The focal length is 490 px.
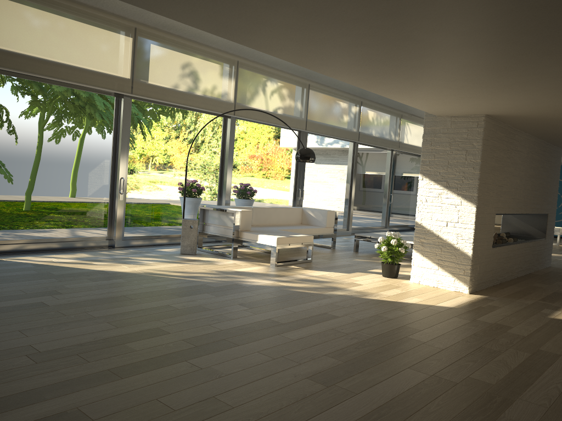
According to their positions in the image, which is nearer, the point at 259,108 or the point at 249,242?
the point at 249,242

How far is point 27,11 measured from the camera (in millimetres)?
5440

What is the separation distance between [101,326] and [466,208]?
3906 mm

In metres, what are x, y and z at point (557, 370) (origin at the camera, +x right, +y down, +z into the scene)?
(1.76, 1.06, 3.10)

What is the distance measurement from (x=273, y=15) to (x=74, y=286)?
3070 mm

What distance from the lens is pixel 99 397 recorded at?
7.47 feet

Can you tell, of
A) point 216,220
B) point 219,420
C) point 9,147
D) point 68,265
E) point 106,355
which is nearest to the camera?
point 219,420

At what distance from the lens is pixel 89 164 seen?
639cm

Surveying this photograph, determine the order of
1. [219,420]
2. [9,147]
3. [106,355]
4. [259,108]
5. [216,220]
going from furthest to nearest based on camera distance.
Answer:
[259,108] > [216,220] > [9,147] > [106,355] > [219,420]

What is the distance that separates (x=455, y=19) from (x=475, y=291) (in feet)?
12.3

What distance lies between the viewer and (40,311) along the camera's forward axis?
3554 mm

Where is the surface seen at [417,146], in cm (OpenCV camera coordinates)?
(364, -155, 1293)

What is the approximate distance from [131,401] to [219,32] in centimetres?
212

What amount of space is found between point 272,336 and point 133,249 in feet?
12.8

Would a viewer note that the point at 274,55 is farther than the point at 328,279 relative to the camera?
No

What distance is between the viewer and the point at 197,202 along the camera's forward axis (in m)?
7.69

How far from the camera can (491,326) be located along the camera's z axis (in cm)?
402

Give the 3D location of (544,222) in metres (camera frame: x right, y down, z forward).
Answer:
(4.18, 0.29, 7.73)

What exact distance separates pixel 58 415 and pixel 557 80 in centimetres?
376

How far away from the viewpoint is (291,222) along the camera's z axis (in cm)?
821

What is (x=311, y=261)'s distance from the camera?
6698 mm

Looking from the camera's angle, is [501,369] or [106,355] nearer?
[106,355]

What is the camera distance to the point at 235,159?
8.11 metres
